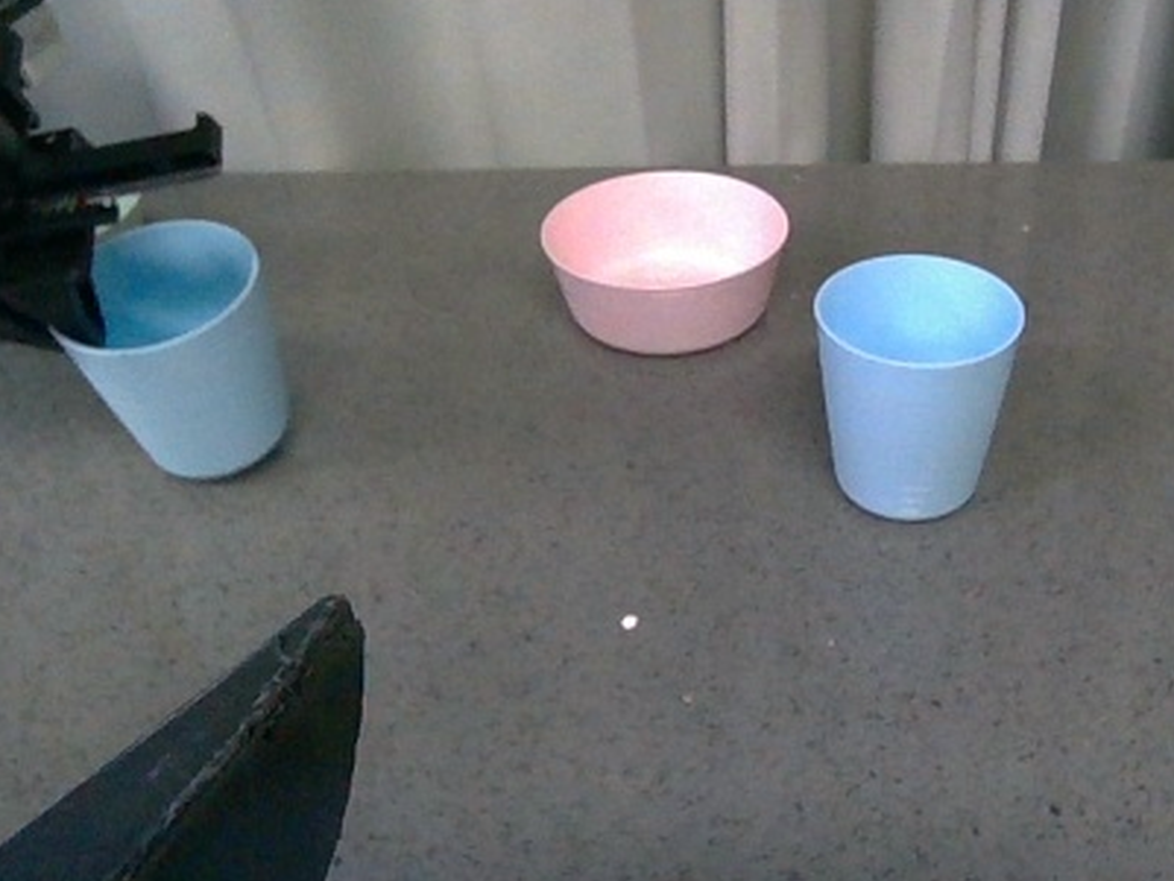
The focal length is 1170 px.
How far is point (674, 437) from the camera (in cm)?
50.4
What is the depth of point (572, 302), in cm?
56.2
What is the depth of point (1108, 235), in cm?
66.1
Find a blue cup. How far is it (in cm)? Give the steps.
Position in the image: (914, 332)
Edges: (919, 256), (919, 519)
Size in the image = 519 - 256 = 263 px
Actual size ≈ 10.4 cm
Depth = focal length · actual size / size in the image = 1170 · 10.4 / 263 = 46.3 cm
